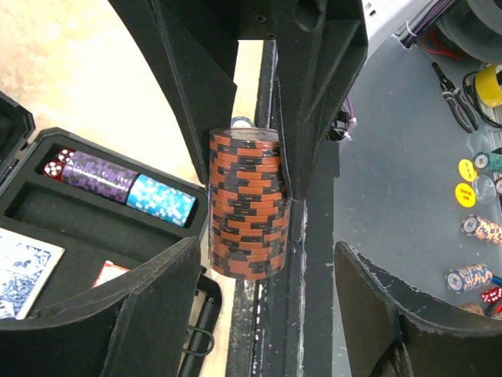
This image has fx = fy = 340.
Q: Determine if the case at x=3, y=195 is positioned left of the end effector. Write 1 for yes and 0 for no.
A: 1
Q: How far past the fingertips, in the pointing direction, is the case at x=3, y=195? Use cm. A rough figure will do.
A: 14 cm
